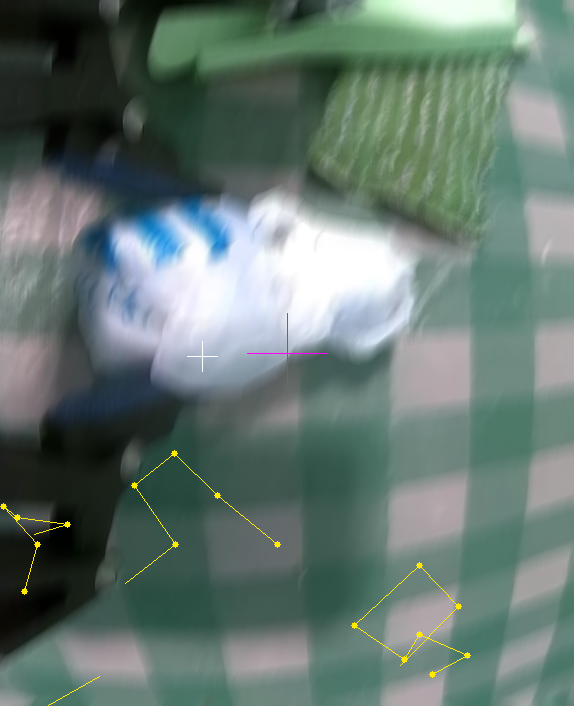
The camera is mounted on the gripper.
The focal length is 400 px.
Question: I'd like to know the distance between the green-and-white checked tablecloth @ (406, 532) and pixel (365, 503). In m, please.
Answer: 0.025 metres

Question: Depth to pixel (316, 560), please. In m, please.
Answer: 0.144 metres

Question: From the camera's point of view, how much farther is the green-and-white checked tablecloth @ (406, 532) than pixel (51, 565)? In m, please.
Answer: 0.092 metres

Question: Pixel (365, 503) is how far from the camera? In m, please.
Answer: 0.146 metres

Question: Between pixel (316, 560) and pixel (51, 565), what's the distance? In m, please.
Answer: 0.109 metres

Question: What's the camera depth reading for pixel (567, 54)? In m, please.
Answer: 0.142 metres

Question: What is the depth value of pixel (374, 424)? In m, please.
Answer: 0.146 metres

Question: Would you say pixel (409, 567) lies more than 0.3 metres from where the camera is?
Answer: no

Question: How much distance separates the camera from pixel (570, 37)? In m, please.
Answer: 0.140 metres

